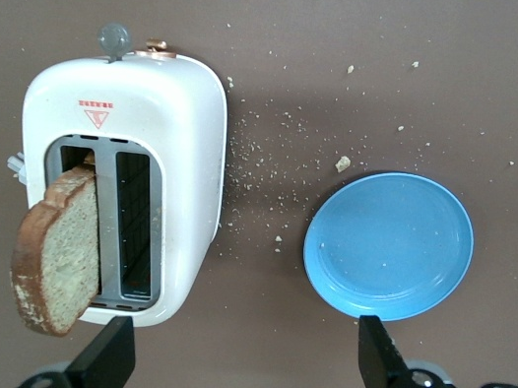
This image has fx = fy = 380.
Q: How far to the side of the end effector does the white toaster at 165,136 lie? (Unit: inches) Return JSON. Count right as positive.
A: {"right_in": -2.6}
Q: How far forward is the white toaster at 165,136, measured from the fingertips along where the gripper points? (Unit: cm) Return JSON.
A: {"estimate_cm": 11.3}
